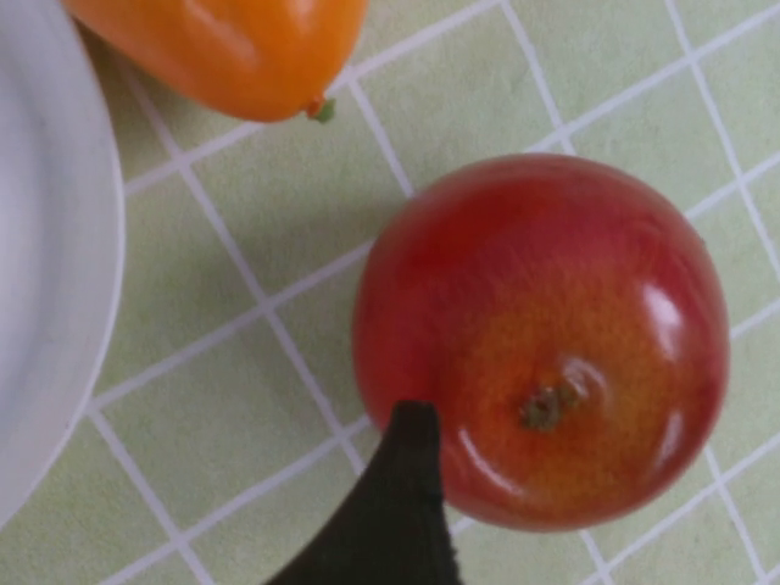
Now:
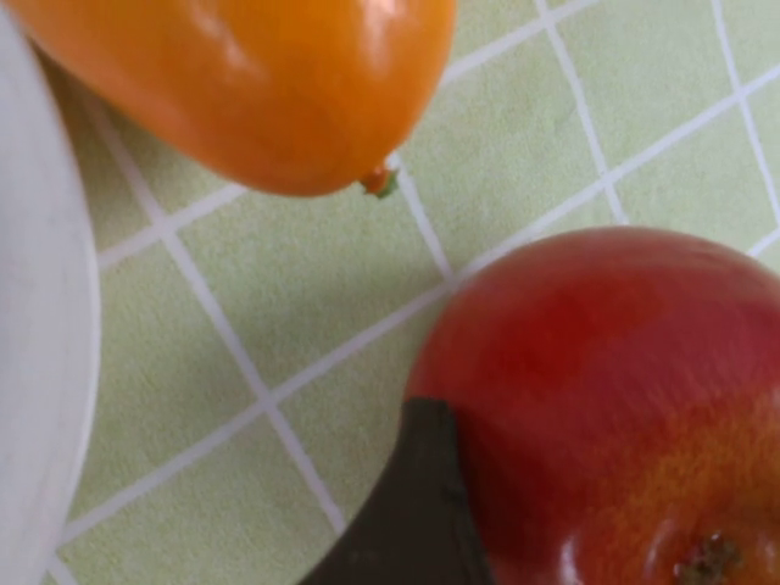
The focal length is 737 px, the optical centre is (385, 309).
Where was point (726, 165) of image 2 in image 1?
[679, 119]
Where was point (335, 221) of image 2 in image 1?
[320, 161]
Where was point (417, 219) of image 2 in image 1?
[390, 162]
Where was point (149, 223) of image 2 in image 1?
[169, 158]
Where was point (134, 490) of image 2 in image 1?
[160, 367]
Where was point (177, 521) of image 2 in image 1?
[193, 395]
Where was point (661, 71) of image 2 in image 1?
[611, 38]
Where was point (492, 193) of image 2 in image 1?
[456, 141]
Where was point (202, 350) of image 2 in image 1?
[213, 260]
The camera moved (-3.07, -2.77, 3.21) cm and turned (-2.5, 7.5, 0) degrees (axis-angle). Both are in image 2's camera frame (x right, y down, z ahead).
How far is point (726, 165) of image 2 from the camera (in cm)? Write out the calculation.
Same point in image 1: (679, 119)
Lens distortion: small
With the camera's turn undone = (679, 119) rotated by (2.5, -7.5, 0) degrees = (575, 93)
Disparity in x = 575 − 726 = -151 px
Pixels from centre = 575 − 385 = 190 px
Depth = (focal length × move right − pixels from centre × move ahead) ÷ disparity = (737 × (-3.07) − 190 × 3.21) ÷ (-151) = (-2262.59 − 609.9) ÷ (-151) = -2872.49 ÷ (-151) = 19.0 cm
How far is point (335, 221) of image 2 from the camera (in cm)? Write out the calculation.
Same point in image 1: (320, 161)
Lens distortion: small
With the camera's turn undone = (320, 161) rotated by (2.5, -7.5, 0) degrees = (220, 124)
Disparity in x = 220 − 335 = -115 px
Pixels from centre = 220 − 385 = -165 px
Depth = (focal length × move right − pixels from centre × move ahead) ÷ disparity = (737 × (-3.07) − (-165) × 3.21) ÷ (-115) = (-2262.59 − (-529.65)) ÷ (-115) = -1732.94 ÷ (-115) = 15.1 cm
